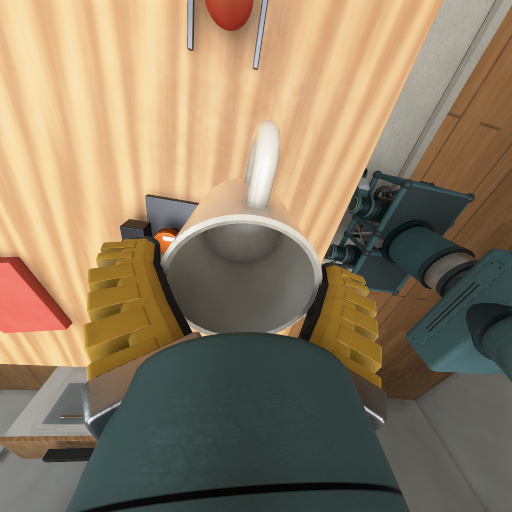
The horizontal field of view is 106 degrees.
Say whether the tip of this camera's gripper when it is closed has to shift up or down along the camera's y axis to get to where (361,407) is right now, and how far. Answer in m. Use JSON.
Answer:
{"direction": "down", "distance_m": 0.023}

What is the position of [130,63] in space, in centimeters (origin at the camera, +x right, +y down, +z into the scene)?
(-17.4, -26.6, 26.6)

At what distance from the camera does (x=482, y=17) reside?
0.781 meters

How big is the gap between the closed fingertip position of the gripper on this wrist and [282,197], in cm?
29.9

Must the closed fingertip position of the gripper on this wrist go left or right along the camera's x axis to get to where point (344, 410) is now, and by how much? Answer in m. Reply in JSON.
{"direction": "right", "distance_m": 0.026}

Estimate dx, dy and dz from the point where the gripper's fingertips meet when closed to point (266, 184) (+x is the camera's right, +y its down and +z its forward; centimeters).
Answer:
(1.3, -4.3, -3.3)

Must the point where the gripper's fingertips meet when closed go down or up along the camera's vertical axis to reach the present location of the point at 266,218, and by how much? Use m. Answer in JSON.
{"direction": "up", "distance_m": 0.028}

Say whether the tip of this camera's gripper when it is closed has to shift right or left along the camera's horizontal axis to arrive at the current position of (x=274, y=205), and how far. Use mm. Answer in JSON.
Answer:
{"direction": "right", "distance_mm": 19}

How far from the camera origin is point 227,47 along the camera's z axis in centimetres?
26.3

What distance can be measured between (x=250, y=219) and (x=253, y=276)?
0.098 metres

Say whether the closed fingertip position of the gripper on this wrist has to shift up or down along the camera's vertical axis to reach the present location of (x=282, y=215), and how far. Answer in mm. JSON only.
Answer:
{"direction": "up", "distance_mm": 32}

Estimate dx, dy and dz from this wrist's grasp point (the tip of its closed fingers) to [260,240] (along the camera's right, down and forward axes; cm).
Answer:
(1.3, -2.7, 6.5)

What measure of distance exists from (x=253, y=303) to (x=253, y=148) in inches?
4.20

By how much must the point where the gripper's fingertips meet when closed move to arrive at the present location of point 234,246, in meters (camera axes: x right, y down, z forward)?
(-0.012, -0.021, 0.067)

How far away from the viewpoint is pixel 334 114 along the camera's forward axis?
31.2 cm

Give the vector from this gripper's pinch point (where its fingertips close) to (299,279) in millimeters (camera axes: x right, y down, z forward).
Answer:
(37, 4, 10)

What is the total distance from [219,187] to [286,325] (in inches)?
4.15

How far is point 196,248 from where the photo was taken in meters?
0.155

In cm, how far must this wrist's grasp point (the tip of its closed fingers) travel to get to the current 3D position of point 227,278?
5.3

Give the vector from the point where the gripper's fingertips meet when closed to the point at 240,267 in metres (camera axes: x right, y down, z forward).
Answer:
(-0.007, -0.001, 0.068)
